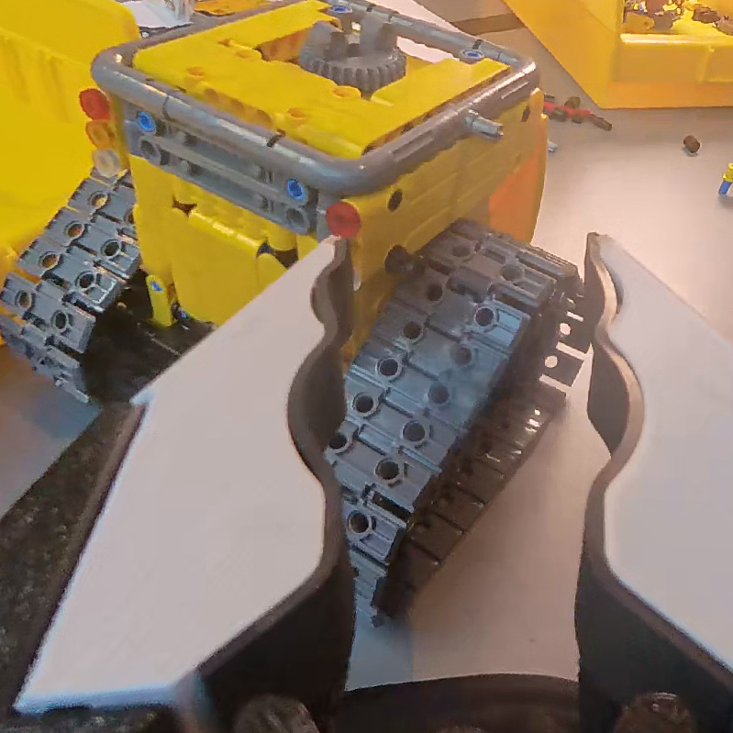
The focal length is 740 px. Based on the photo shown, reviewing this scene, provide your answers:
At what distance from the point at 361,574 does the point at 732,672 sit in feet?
0.428

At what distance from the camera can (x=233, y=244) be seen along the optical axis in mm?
195

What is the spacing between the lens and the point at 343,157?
167 mm

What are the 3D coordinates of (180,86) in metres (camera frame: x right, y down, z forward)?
(-0.044, -0.070, 0.188)

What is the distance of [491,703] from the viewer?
175 mm

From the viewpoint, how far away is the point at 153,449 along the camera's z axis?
0.092 metres

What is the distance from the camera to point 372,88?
0.196 m

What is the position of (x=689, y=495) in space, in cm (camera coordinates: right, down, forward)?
(3.6, 1.4, 7.7)

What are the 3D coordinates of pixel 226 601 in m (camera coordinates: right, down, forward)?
(-0.012, 0.021, 0.073)

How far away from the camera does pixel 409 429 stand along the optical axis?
7.45 inches

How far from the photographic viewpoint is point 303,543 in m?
0.078

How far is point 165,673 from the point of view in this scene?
6.8 cm

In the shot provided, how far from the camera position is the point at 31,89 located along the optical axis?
0.989 feet
